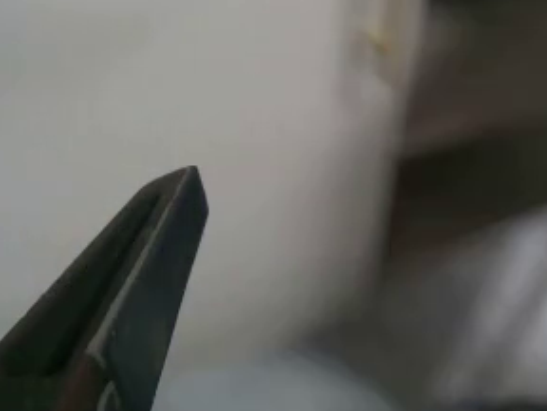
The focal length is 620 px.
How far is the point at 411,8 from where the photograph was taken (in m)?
0.49

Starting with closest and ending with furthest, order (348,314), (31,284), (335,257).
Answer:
1. (31,284)
2. (335,257)
3. (348,314)

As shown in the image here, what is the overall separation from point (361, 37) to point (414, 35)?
0.06 metres

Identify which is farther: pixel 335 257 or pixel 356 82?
pixel 335 257

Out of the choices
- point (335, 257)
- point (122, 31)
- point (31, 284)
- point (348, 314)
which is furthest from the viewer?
point (348, 314)

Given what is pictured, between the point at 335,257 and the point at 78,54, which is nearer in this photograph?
the point at 78,54

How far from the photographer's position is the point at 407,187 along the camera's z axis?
706mm

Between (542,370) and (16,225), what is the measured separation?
0.78m

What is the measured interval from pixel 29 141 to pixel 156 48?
0.11 m

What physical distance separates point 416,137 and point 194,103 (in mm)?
256

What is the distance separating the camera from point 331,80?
0.51 m

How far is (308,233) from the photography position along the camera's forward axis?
2.235 ft

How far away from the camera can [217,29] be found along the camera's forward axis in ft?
1.42

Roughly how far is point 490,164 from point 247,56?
16.87 inches

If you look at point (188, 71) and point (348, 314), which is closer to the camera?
point (188, 71)

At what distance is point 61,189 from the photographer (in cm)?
49.8

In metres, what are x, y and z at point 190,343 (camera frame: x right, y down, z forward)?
(-0.095, 0.166, 0.771)

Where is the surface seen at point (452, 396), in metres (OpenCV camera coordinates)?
(0.271, 0.290, 0.898)

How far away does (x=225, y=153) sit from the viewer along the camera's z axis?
532 millimetres

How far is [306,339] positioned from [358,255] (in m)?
0.24

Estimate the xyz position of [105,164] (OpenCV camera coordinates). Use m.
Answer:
(-0.123, -0.031, 0.495)

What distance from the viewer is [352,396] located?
905mm

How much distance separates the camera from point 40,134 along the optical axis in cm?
45.4
